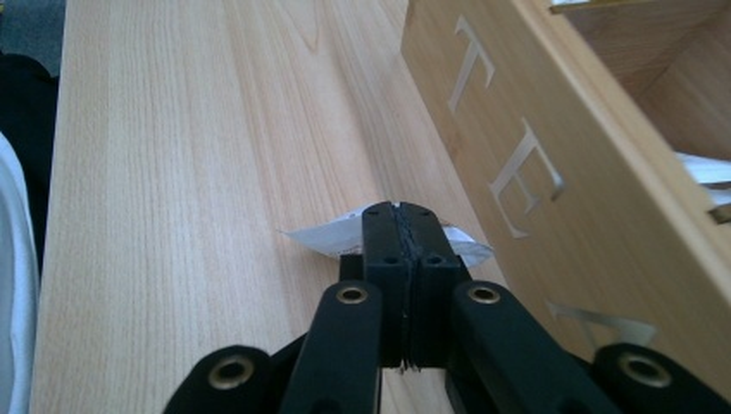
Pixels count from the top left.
Where in the image do you see the wooden tea box, and how far from the camera (in centimetres)?
Answer: (518, 137), 12.3 cm
Straight-line distance, point (426, 109) to point (464, 323)? (Unit: centimetres)
Answer: 14.1
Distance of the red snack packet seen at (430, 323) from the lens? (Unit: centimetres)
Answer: Red snack packet not found.
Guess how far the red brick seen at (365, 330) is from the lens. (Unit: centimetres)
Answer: Not in the image.
